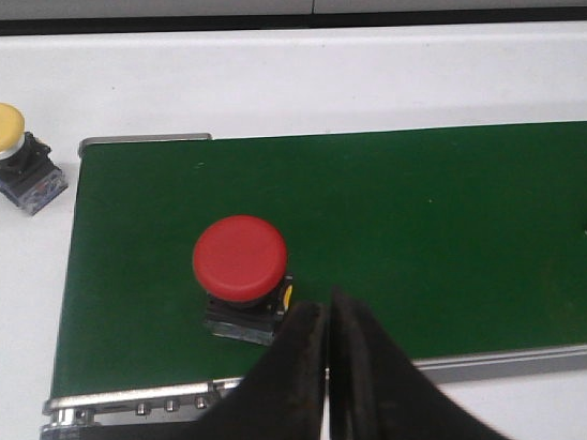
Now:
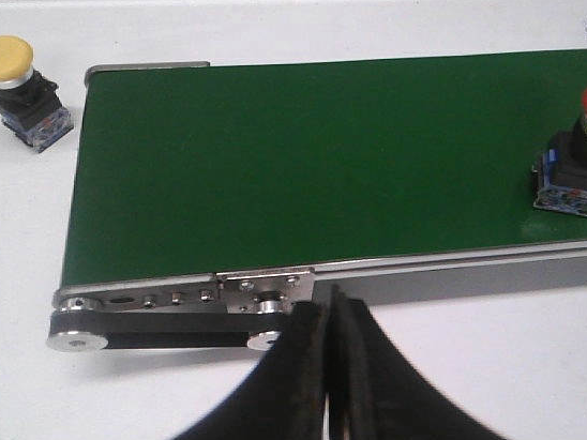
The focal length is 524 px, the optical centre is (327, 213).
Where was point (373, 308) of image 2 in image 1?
hidden
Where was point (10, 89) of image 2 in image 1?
[0, 160]
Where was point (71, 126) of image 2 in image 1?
[65, 185]
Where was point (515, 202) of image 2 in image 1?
[529, 299]
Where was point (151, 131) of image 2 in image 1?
[148, 212]
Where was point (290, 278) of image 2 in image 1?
hidden
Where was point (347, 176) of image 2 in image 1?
[353, 266]
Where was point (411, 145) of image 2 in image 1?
[420, 230]
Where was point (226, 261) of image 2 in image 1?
[224, 367]
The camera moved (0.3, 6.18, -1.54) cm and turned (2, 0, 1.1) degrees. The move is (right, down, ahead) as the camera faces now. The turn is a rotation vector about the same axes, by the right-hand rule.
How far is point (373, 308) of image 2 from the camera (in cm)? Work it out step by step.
In image 1: hidden, so can't triangulate
Estimated depth ≈ 34.2 cm
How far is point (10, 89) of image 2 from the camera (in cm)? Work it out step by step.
In image 1: (0, 160)
Lens distortion: small
Without the rotation = (0, 160) rotated by (-2, 0, -1.1) degrees = (0, 185)
Disparity in y = 185 - 89 = 96 px
Pixels from centre = 185 - 213 = -28 px
Depth = (focal length × move down - pixels from centre × move ahead) / disparity = (524 × 6.18 - (-28) × (-1.54)) / 96 = (3238.32 - 43.12) / 96 = 3195.2 / 96 = 33.3 cm
